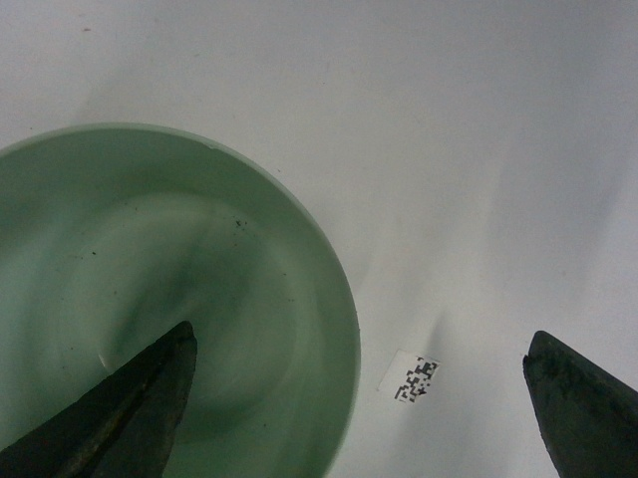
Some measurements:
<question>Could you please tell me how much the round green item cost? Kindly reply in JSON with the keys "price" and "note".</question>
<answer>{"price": null, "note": "The price can't be told from the photo."}</answer>
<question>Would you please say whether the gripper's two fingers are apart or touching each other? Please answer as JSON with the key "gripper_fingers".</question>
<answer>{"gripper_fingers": "apart"}</answer>
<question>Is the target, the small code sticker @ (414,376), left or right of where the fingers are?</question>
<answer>right</answer>
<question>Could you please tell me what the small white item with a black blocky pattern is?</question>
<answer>It is a small printed code tag, similar to a QR code or a fiducial marker.</answer>
